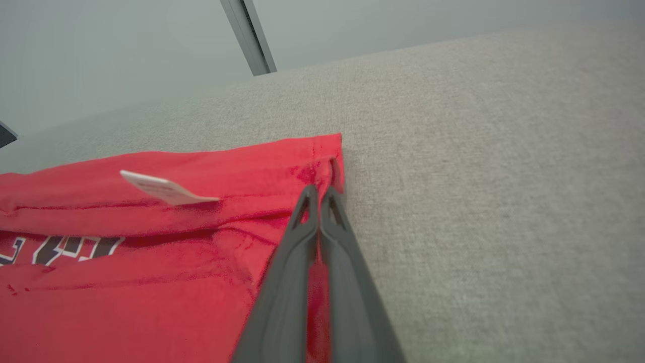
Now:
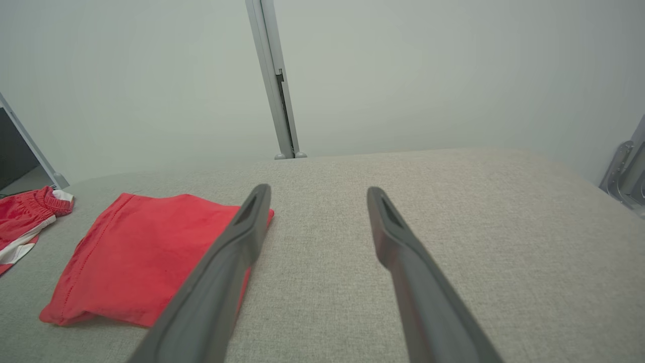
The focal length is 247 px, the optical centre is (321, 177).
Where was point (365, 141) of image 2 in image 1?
[362, 47]
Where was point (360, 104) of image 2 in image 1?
out of view
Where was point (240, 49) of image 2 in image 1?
out of view
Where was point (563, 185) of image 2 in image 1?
out of view
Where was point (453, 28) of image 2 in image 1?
out of view
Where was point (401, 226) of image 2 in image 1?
on the gripper
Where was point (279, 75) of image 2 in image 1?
out of view
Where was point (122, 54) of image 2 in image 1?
out of view
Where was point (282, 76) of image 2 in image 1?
out of view
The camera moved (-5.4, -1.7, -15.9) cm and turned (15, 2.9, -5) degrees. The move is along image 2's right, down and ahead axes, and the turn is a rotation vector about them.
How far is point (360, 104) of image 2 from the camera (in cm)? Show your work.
Match in image 1: out of view, so can't triangulate
Depth by eye ≈ 69.6 cm
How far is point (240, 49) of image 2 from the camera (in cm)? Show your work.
Match in image 1: out of view, so can't triangulate
Depth by eye ≈ 64.9 cm
